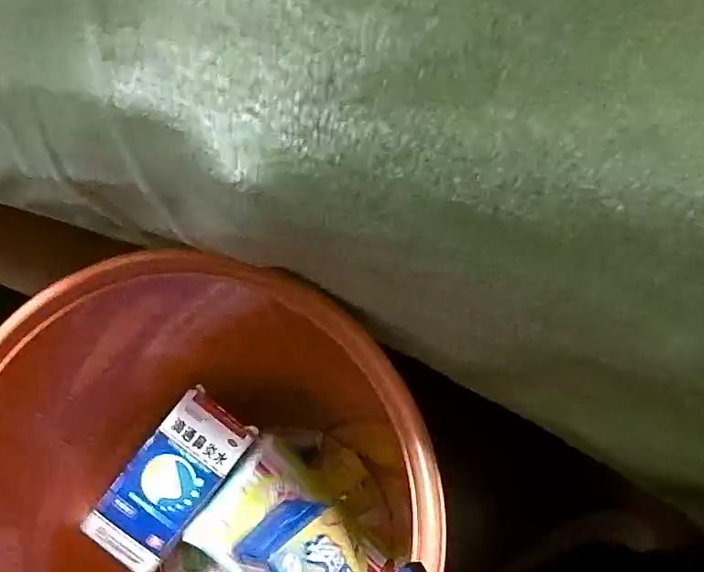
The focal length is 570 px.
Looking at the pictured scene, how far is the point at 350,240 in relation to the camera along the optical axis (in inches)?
5.48

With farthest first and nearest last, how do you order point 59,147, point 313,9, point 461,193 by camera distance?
1. point 59,147
2. point 461,193
3. point 313,9

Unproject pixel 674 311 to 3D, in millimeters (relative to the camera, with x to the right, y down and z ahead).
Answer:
(69, 0, 107)

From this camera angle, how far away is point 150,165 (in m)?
0.149

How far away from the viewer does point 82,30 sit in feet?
0.367

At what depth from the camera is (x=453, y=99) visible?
91 mm

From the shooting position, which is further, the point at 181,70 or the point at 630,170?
the point at 181,70

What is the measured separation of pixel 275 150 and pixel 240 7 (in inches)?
1.46

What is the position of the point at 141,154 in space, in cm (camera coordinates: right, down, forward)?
(-5.5, -3.9, 14.7)

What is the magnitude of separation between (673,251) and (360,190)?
2.59 inches

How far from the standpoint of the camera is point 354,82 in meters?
0.097

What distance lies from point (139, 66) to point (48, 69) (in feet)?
0.116

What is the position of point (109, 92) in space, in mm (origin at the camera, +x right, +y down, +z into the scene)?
(-57, -52, 129)

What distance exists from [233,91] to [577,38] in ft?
0.223

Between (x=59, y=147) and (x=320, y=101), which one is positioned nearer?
(x=320, y=101)

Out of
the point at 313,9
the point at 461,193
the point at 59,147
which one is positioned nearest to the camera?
the point at 313,9

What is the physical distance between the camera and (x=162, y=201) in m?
0.162

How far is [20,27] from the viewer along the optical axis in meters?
0.117

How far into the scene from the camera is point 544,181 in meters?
0.098

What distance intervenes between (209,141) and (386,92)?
0.170ft

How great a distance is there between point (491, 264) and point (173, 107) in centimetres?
7.9

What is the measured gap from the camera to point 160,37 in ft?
0.346
